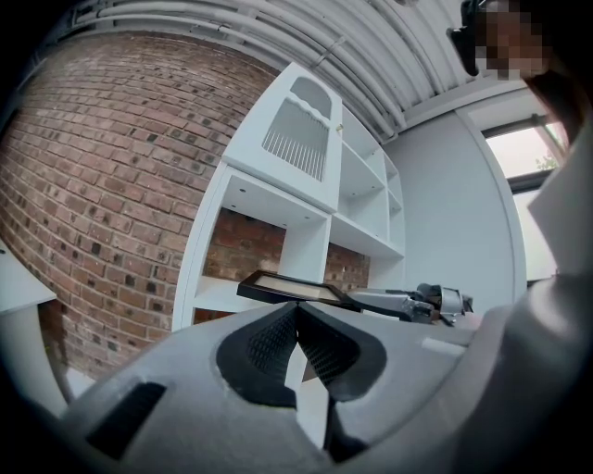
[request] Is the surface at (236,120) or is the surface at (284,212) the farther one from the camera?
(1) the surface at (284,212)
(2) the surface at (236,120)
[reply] (2) the surface at (236,120)
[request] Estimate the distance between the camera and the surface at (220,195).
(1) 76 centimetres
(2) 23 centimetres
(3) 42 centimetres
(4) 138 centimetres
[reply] (2) 23 centimetres
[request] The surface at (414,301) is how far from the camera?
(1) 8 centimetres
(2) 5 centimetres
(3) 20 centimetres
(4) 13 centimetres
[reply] (4) 13 centimetres
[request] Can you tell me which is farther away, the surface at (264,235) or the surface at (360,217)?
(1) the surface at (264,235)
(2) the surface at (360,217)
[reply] (2) the surface at (360,217)
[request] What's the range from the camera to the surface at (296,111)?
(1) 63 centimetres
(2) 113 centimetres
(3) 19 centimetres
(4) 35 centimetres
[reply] (4) 35 centimetres
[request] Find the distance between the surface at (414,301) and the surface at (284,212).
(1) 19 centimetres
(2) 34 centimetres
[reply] (2) 34 centimetres
